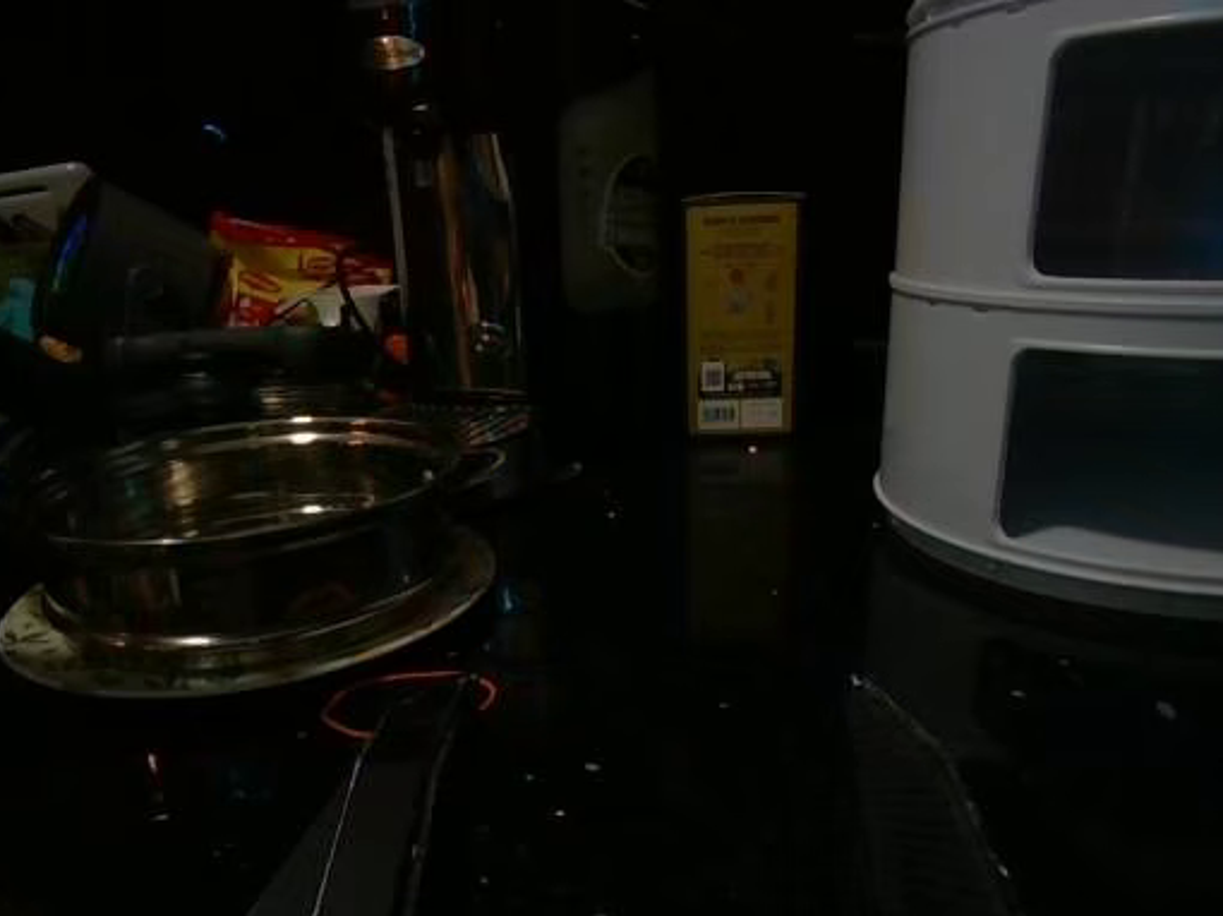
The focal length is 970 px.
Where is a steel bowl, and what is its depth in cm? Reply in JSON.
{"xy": [231, 538], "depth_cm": 30.8}
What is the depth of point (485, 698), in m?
0.313
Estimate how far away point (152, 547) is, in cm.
30.5
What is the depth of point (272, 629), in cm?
32.6
